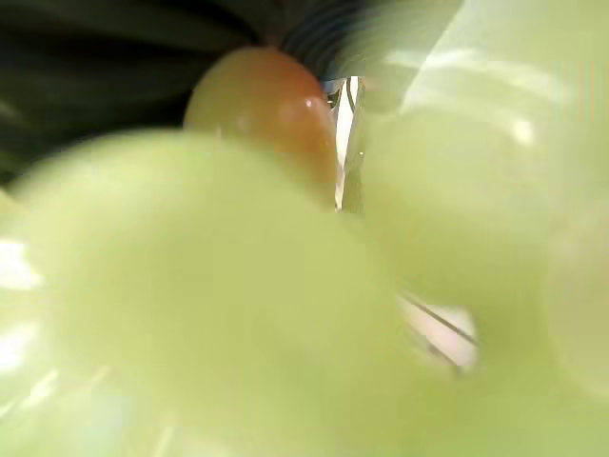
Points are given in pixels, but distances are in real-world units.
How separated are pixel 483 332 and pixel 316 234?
6.9cm

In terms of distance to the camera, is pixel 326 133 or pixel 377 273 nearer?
pixel 326 133

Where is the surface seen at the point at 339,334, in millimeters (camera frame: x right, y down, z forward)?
(10, 18, 63)

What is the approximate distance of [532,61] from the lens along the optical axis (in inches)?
3.96

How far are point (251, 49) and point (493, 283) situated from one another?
0.313 feet

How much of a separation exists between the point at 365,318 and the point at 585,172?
9.7 centimetres

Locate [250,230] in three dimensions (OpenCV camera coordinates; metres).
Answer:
(-0.009, -0.003, 0.063)

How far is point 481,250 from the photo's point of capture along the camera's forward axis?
0.094 meters

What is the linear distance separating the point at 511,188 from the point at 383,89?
53 mm

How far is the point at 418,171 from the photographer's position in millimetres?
98

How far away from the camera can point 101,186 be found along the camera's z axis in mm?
60

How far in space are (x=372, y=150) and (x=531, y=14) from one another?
6.7 centimetres

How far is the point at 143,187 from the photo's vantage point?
0.061 m

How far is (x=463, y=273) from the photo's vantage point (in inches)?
3.66

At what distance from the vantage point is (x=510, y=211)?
0.319 feet

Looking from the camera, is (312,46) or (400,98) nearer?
(312,46)

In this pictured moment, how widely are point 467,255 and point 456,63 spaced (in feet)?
0.206

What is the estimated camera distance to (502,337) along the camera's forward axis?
0.096 meters

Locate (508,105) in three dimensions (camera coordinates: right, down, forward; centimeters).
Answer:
(7.1, -4.7, 9.8)

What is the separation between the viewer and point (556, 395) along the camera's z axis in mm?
96

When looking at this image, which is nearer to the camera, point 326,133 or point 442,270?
point 326,133
